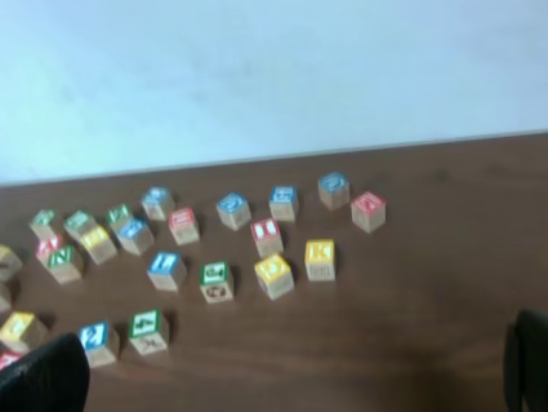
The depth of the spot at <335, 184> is 52.6 cm.
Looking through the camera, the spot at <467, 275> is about 43.0 cm away.
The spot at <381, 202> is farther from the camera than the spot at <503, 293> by 8.2 cm.
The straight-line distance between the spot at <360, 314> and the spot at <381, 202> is 13.9 cm.
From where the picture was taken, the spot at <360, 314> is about 42.0 cm away.
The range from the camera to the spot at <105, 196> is 65.0 cm.
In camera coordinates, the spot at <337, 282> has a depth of 45.5 cm.
